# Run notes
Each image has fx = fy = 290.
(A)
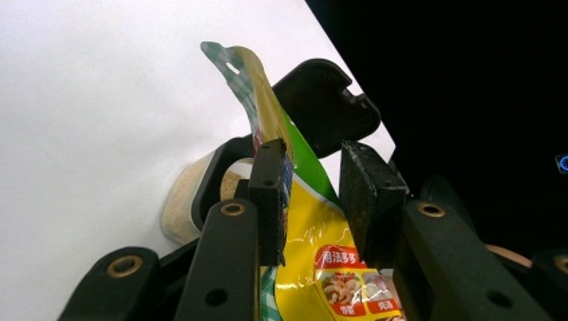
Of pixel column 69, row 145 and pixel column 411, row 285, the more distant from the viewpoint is pixel column 69, row 145.
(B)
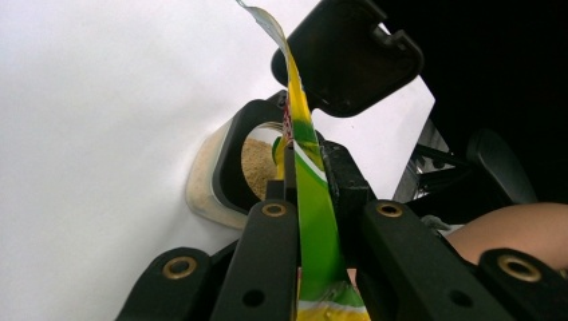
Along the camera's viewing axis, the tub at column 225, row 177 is 17.0 centimeters out.
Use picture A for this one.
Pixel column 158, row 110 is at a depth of 26.4 centimeters.
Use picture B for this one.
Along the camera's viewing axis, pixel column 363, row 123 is 36.9 centimeters out.
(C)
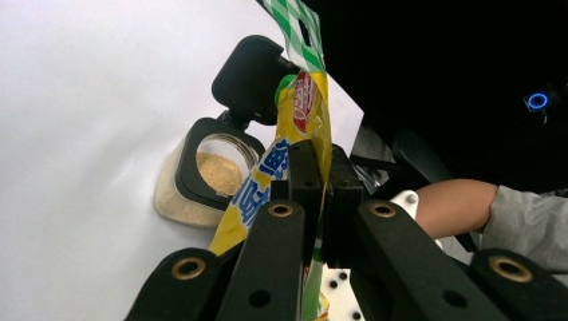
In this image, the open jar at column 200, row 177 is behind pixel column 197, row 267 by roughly 16.7 centimeters.
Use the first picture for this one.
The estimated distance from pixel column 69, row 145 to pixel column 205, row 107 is 12.2 centimeters.
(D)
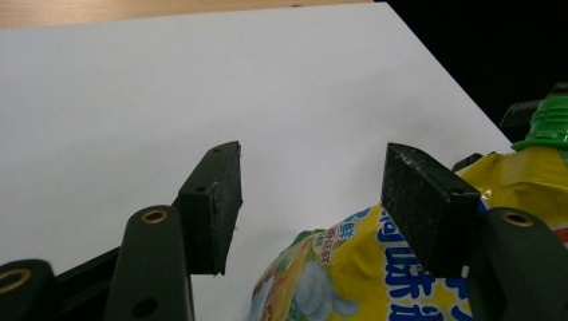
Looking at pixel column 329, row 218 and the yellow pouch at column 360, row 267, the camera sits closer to the yellow pouch at column 360, row 267.
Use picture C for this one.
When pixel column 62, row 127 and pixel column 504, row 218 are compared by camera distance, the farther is pixel column 504, row 218.
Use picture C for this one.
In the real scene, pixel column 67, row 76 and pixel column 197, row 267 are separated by 30.0 centimeters, point to point.
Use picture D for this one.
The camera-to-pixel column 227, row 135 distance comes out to 25.9 centimeters.
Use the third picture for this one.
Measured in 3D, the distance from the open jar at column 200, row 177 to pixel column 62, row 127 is 13.9 centimeters.
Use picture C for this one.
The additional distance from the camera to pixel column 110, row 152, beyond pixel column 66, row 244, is 4.4 centimeters.
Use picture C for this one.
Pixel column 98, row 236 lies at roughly 24.1 centimeters from the camera.
